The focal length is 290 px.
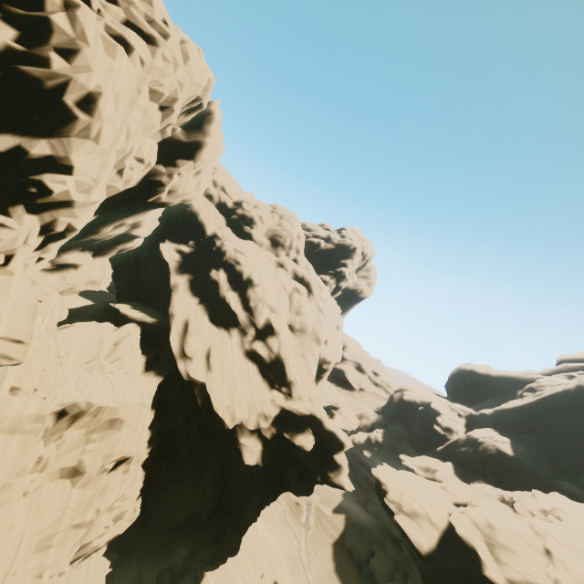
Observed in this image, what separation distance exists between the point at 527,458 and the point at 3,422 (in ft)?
214

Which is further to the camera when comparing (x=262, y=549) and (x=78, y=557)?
(x=262, y=549)

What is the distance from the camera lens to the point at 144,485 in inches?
866

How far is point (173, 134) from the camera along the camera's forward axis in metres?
20.7

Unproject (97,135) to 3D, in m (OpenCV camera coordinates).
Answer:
(-8.67, -6.96, 12.99)

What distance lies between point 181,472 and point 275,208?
38501mm

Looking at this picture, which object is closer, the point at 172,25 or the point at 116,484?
the point at 172,25

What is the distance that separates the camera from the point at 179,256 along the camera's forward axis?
33.7 metres

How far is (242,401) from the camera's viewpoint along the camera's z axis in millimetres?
25469

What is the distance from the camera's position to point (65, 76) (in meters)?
11.0

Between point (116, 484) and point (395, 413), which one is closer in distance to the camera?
point (116, 484)

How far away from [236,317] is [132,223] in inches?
510

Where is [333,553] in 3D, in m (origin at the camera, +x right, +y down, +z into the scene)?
(6.02, 37.91, 42.34)

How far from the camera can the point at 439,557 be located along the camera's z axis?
28.2m

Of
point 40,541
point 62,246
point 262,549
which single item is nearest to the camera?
point 40,541

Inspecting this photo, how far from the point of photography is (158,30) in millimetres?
14891

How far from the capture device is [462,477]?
4716cm

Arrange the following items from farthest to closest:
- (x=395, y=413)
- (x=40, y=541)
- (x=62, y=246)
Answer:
1. (x=395, y=413)
2. (x=62, y=246)
3. (x=40, y=541)

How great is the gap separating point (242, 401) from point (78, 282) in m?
17.6

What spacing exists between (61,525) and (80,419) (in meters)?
6.28

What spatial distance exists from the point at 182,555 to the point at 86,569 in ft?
24.0

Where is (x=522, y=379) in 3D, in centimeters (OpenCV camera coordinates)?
(5435, 2055, 6888)

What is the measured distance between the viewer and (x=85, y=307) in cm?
4200
